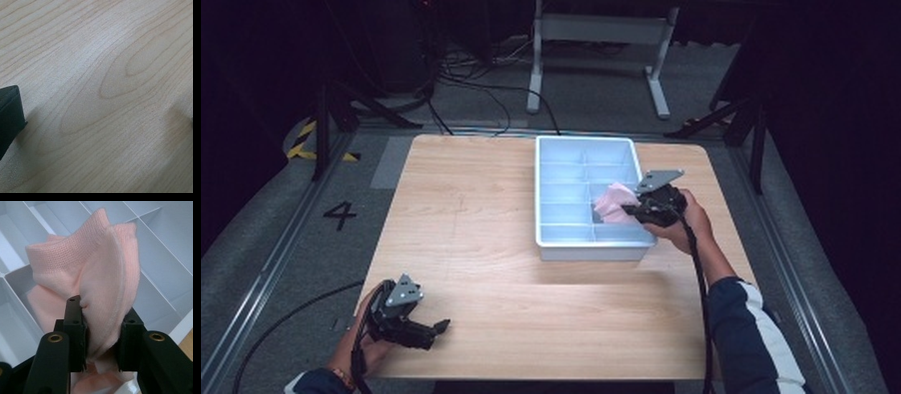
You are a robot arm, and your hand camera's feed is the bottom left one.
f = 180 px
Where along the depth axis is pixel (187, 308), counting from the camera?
15.8 cm.
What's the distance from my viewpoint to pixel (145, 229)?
22.3 cm.
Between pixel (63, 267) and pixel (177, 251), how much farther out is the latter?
16.5 cm.
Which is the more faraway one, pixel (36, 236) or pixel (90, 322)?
Pixel (36, 236).
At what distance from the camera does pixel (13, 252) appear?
19.9 cm.
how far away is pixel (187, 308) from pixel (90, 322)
11.2 cm.
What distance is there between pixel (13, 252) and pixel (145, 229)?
16.4 cm.
